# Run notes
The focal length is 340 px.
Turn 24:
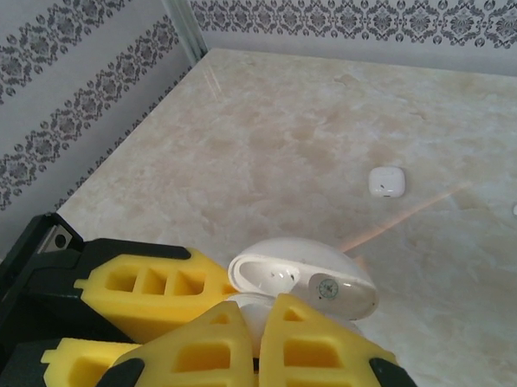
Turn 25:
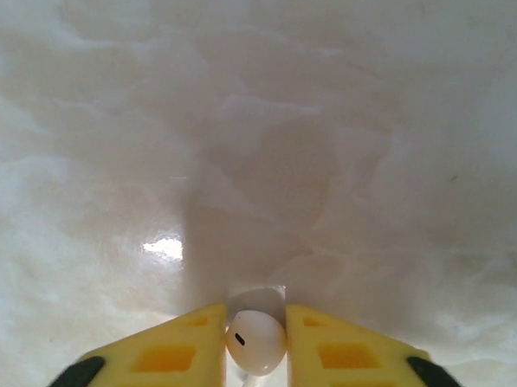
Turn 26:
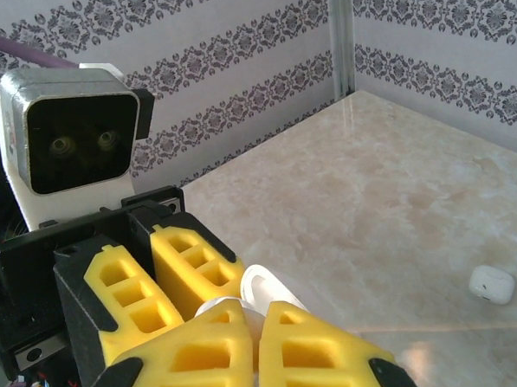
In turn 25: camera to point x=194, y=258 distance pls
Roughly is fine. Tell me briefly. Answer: 4 in, roughly.
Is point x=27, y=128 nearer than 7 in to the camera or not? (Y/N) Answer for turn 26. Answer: Y
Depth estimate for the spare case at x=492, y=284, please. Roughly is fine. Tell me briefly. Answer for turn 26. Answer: 16 in.
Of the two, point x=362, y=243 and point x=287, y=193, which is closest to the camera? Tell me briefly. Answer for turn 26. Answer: Point x=362, y=243, by the look of it.
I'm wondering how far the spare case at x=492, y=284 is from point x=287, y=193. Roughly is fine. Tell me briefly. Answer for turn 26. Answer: It comes to 14 in.
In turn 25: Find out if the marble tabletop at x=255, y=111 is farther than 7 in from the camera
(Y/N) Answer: N
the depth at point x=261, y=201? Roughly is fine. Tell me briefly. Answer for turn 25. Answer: Around 3 in.
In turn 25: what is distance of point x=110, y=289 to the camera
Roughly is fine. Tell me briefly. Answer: It's roughly 4 in from the lens.
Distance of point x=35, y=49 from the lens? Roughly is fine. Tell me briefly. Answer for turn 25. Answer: Estimated at 3 in.
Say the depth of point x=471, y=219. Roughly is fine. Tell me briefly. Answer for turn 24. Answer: It's 16 in away.
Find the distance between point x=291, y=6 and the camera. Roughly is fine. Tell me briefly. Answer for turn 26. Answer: 29 in, roughly.
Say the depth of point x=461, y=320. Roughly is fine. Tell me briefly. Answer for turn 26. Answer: It's 16 in away.
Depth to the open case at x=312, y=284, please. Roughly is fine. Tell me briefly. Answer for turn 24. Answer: 4 in or so.
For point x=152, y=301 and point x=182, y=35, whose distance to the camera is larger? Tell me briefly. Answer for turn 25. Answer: It would be point x=152, y=301.
